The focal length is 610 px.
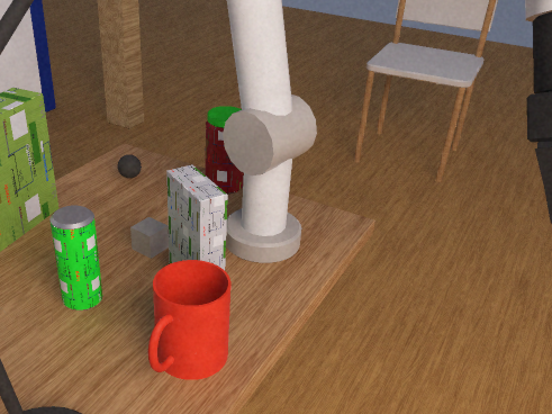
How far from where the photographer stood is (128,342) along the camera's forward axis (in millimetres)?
738

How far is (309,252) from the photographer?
3.084 feet

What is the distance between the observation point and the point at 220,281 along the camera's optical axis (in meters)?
0.709

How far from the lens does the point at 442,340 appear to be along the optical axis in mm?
1878

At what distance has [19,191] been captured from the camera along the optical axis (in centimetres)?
89.2

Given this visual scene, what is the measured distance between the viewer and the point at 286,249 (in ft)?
2.961

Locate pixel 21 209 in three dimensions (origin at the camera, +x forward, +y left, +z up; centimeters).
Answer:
(90.5, 38.6, -0.4)

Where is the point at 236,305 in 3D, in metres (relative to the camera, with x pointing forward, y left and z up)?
(0.817, 0.053, -0.133)

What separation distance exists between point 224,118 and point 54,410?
1.811ft

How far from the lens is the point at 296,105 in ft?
2.797

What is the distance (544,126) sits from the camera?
604 mm

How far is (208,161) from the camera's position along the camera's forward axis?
1.054 metres

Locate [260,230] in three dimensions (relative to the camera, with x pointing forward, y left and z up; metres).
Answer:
(0.901, 0.024, -0.034)
